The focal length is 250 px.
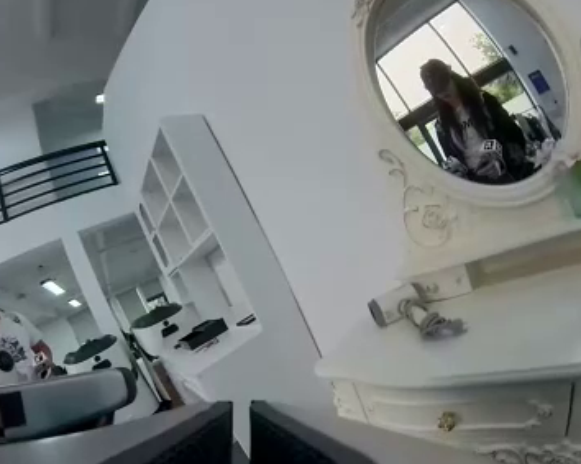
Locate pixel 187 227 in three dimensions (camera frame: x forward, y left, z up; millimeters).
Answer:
(1227, 531, 37)

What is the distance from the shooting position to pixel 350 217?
86.0 centimetres

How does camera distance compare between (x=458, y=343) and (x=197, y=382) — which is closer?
(x=458, y=343)

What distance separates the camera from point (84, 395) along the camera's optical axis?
0.262 feet

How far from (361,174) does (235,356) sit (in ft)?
2.767

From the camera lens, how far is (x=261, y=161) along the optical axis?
3.530 ft

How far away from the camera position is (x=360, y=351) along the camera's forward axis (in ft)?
1.701

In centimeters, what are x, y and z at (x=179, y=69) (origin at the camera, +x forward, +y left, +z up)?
(125.6, 59.0, 97.0)

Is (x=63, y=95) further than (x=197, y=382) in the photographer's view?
Yes

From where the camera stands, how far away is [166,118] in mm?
1113

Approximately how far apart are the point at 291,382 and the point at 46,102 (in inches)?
177.23

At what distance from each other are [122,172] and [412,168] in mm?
3179

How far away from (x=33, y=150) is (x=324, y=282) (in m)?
4.240

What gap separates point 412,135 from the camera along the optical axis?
64.5cm

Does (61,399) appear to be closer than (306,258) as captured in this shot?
Yes

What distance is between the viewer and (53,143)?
8.452 feet

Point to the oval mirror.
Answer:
(475, 82)

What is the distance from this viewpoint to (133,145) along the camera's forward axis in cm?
209.4
